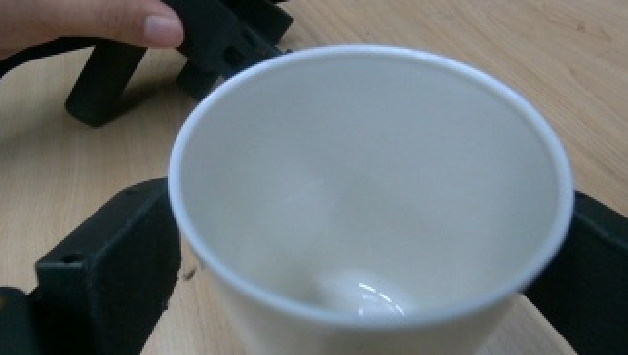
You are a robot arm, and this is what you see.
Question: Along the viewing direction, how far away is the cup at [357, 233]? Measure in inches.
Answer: 5.3in.

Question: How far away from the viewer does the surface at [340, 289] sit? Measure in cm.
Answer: 15.0cm.

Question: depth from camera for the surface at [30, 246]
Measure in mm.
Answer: 192mm.

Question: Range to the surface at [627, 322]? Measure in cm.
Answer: 6.7cm.

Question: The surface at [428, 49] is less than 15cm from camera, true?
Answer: No.

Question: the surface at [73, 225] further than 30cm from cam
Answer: No.

